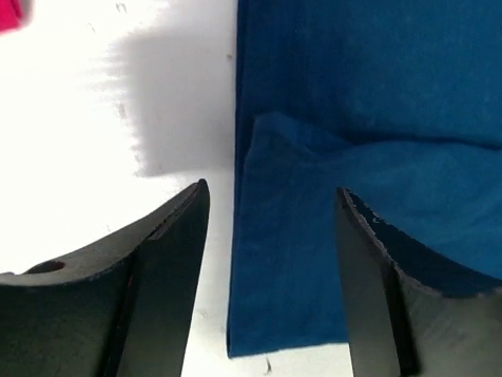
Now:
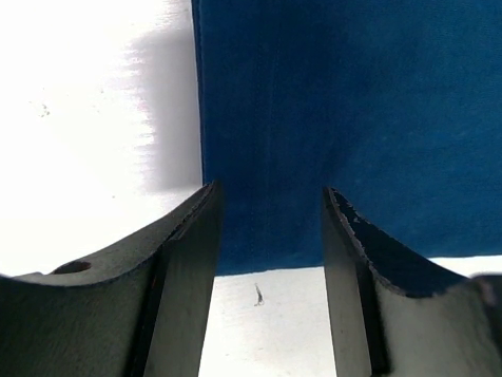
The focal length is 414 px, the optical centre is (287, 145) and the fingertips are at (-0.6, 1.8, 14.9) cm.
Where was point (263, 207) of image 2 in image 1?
[280, 301]
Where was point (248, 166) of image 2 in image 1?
[270, 269]
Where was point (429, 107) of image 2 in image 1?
[418, 225]
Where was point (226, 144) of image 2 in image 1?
[253, 254]
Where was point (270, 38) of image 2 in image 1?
[298, 179]
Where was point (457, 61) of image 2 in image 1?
[440, 194]
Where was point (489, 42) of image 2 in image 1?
[465, 180]
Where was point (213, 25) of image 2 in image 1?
[254, 169]
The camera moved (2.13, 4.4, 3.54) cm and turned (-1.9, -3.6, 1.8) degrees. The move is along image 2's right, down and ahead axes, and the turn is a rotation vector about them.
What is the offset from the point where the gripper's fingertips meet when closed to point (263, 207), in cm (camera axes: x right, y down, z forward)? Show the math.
In image 1: (280, 301)
Lens distortion: small
Without the rotation = (280, 301) rotated by (1.9, 3.6, -1.8) degrees = (311, 285)
Parallax in y = 285 - 207 = 78 px
Pixels from centre = 285 - 145 = 140 px
Depth = (focal length * move down - pixels from centre * move ahead) / parallax = (414 * 4.4 - 140 * 3.54) / 78 = (1821.6 - 495.6) / 78 = 1326 / 78 = 17.0 cm
Right of the camera = (x - centre x) * depth / focal length = (263 - 287) * 17.0 / 414 = -1.0 cm
Down from the camera = (y - centre y) * depth / focal length = (207 - 145) * 17.0 / 414 = 2.5 cm
From the fingertips = (right, down, depth) - fingertips = (-1.0, 2.5, 17.0) - (-0.6, 1.8, 14.9) = (-0.4, 0.7, 2.1) cm
Between the fingers? no
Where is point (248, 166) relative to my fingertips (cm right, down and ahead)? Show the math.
In image 1: (270, 269)
Lens distortion: small
Without the rotation = (270, 269) rotated by (1.9, 3.6, -1.8) degrees = (300, 254)
Parallax in y = 254 - 166 = 88 px
Pixels from centre = 254 - 145 = 109 px
Depth = (focal length * move down - pixels from centre * move ahead) / parallax = (414 * 4.4 - 109 * 3.54) / 88 = (1821.6 - 385.86) / 88 = 1435.74 / 88 = 16.3 cm
Right of the camera = (x - centre x) * depth / focal length = (248 - 287) * 16.3 / 414 = -1.5 cm
Down from the camera = (y - centre y) * depth / focal length = (166 - 145) * 16.3 / 414 = 0.8 cm
From the fingertips = (right, down, depth) - fingertips = (-1.5, 0.8, 16.3) - (-0.6, 1.8, 14.9) = (-0.9, -1.0, 1.4) cm
Between the fingers? no
